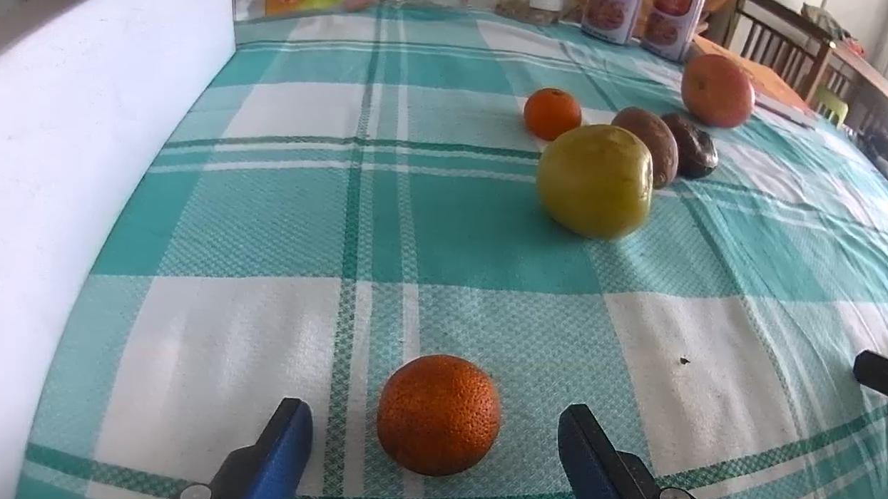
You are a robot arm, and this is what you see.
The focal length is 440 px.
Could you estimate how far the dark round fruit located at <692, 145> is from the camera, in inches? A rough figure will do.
9 inches
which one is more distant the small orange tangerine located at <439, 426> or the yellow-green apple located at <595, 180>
the yellow-green apple
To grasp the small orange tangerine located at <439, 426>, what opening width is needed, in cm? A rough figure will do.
3 centimetres
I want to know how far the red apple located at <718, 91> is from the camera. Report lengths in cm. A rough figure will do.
28 centimetres
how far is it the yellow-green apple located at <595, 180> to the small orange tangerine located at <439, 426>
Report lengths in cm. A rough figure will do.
11 centimetres
